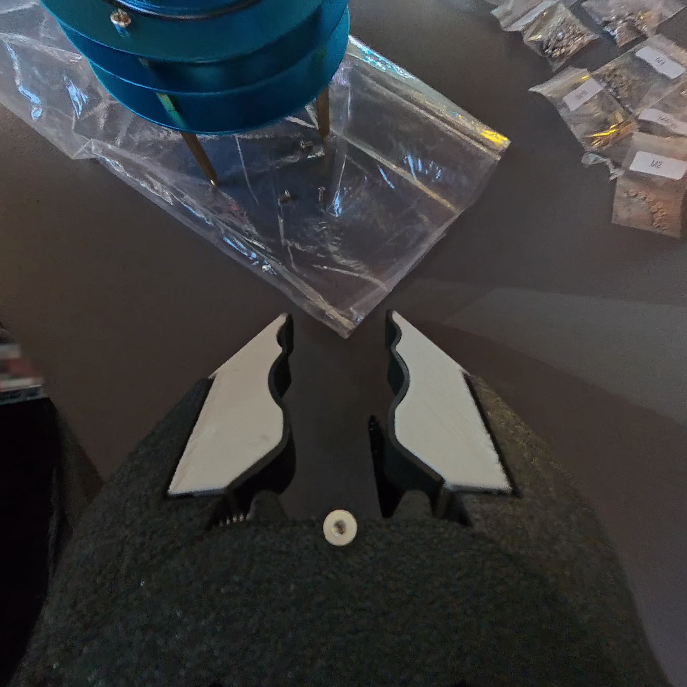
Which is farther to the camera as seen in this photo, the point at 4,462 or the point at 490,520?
the point at 4,462

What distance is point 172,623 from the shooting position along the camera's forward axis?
1.61 inches

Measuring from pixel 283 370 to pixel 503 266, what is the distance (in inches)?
5.53

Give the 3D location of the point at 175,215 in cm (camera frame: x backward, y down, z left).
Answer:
(-16.7, -7.4, 9.7)

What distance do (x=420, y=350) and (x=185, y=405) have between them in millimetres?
78

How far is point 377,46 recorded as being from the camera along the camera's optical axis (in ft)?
0.615

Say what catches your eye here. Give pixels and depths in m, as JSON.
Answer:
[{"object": "bag", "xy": [335, 208], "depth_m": 0.168}]

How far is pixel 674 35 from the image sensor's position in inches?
7.57

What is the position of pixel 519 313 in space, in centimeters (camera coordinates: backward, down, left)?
(-16.2, -1.7, -9.9)

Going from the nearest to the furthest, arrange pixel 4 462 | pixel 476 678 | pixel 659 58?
1. pixel 476 678
2. pixel 4 462
3. pixel 659 58

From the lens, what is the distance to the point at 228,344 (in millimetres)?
157

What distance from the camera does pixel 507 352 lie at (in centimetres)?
15.9

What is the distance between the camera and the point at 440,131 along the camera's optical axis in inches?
7.03

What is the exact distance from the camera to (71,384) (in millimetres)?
152

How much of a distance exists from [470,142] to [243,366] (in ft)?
0.625

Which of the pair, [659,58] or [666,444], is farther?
[659,58]

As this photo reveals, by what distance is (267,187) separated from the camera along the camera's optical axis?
169 millimetres

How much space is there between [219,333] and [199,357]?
0.054ft
